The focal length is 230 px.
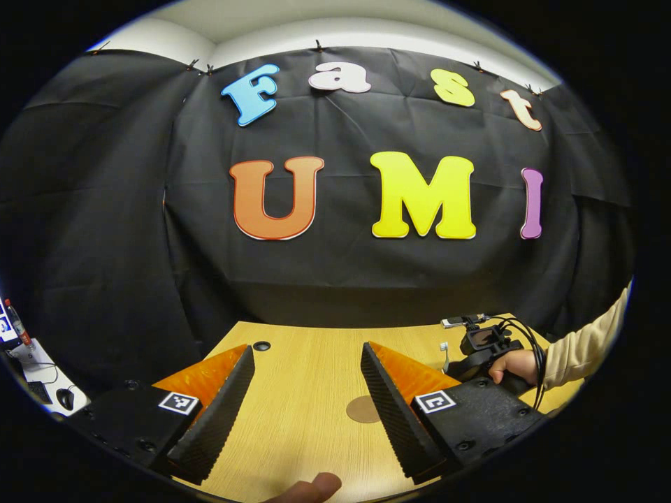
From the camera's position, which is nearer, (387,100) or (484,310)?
(387,100)

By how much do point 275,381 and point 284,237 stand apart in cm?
45.3

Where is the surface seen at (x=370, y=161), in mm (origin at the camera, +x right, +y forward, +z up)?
(110, 611, 304)

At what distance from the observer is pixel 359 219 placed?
0.645 meters

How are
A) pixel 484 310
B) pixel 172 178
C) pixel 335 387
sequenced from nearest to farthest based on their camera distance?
pixel 335 387
pixel 172 178
pixel 484 310

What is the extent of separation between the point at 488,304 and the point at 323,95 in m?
1.046

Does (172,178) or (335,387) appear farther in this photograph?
(172,178)

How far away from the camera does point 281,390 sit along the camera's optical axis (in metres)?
0.410

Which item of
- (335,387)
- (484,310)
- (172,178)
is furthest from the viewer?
(484,310)

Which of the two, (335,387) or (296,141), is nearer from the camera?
(335,387)

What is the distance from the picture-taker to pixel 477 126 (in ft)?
1.890

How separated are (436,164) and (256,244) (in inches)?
24.85

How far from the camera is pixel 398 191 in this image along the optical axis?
2.037ft

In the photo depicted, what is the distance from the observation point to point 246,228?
63.9 cm

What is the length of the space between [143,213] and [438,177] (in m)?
0.947

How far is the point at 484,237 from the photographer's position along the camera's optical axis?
0.635 meters

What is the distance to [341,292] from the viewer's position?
677 millimetres

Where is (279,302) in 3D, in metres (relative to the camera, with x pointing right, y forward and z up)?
(-0.179, 0.686, -0.186)

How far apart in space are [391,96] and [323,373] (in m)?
0.991

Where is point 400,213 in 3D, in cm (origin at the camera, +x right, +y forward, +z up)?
(19.5, 63.4, 12.7)

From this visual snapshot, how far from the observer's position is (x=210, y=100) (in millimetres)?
565

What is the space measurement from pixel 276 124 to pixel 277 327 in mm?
778

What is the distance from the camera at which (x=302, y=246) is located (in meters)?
0.653
